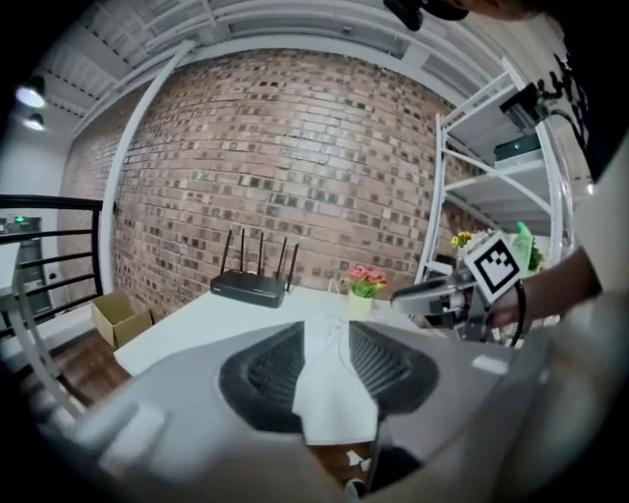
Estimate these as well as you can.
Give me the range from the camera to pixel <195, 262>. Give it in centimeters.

65.7 cm.

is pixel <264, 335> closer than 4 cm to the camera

No

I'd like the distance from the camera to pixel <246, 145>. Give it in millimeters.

Depth: 611 mm.

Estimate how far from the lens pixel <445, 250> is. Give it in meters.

Close to 0.719 m.

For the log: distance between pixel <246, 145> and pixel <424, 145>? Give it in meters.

Approximately 0.985 m.

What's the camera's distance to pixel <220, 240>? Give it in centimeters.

About 65.5 cm from the camera.

